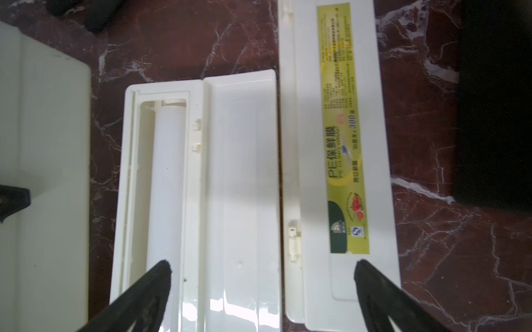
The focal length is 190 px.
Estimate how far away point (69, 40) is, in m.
0.320
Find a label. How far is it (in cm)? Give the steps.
Pixel: (346, 195)
Edges: (323, 130), (360, 128)
Size in pixels = sqrt((360 - 323)^2 + (130 - 128)^2) = 37 px
True size ≈ 3.2 cm
Depth = focal length * true size / size in pixels = 190 * 3.2 / 37 = 16.4 cm
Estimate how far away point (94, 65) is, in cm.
30.8
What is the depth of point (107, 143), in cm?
28.9
